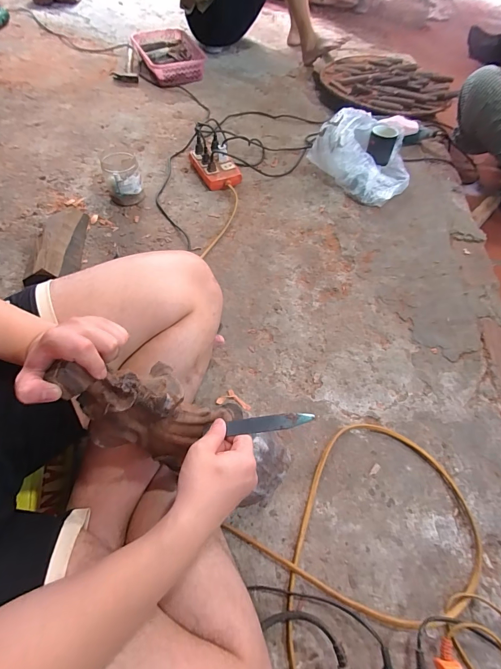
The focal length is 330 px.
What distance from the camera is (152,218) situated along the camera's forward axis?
2.781ft

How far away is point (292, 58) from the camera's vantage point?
1353 millimetres

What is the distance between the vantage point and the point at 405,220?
88.9 cm

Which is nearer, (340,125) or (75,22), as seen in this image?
(340,125)

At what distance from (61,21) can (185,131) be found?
89.6 cm

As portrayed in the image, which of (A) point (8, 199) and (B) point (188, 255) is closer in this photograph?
(B) point (188, 255)

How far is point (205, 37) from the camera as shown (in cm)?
122.9

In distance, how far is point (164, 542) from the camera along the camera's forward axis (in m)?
0.310

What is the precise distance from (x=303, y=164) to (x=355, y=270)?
0.427m

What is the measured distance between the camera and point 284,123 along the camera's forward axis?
3.702 ft

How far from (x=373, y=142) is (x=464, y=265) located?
457mm

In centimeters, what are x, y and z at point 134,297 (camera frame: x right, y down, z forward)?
(-15.3, -5.1, 43.2)

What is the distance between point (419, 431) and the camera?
625 mm

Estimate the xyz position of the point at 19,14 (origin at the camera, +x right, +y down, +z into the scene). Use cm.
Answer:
(-94.1, -131.0, 125.5)

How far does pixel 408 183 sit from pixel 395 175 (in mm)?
46

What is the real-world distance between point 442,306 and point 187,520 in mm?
700

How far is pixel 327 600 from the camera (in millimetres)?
498

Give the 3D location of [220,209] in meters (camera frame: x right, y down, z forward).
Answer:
(-0.085, -0.350, 0.893)

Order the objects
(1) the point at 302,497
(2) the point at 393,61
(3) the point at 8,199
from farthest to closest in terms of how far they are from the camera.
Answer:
(2) the point at 393,61, (3) the point at 8,199, (1) the point at 302,497

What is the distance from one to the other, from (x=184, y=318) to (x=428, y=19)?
2238 millimetres

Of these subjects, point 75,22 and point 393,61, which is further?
point 75,22

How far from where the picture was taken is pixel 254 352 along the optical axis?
0.704m

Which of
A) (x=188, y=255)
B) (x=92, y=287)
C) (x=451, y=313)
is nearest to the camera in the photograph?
(x=92, y=287)
